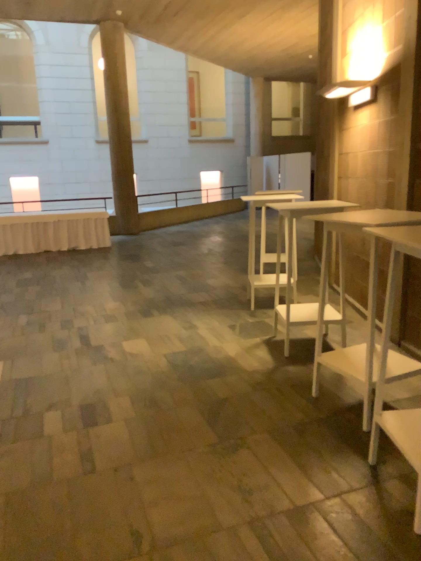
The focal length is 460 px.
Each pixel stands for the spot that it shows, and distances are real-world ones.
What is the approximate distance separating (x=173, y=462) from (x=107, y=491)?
360 mm

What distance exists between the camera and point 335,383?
2883mm

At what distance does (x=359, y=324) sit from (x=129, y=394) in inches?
77.6

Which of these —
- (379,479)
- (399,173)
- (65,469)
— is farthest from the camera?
(399,173)

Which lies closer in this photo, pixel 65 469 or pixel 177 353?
pixel 65 469

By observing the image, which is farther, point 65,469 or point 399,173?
point 399,173

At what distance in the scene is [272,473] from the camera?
2242mm

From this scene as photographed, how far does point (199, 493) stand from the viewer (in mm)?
2127

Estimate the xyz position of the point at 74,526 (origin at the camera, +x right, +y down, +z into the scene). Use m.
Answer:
(-0.57, 1.07, 1.95)

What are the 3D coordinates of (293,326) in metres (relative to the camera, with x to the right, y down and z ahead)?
(0.69, 0.43, 3.78)

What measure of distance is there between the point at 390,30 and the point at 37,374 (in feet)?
12.2

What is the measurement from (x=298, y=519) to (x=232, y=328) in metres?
2.41

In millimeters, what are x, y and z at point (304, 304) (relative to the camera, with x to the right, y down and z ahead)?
(827, 263, 3988)

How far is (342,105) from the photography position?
16.3 ft

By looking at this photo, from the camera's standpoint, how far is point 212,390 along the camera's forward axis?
313 cm

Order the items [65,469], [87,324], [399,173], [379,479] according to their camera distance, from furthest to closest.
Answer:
[87,324] → [399,173] → [65,469] → [379,479]

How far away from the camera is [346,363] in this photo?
280cm

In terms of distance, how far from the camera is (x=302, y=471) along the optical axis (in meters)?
2.25

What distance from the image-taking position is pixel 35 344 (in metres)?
4.09

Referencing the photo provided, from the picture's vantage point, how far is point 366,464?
2262 millimetres

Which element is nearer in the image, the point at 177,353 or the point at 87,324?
the point at 177,353

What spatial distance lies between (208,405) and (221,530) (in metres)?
1.05

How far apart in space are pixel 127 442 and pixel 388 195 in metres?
2.83
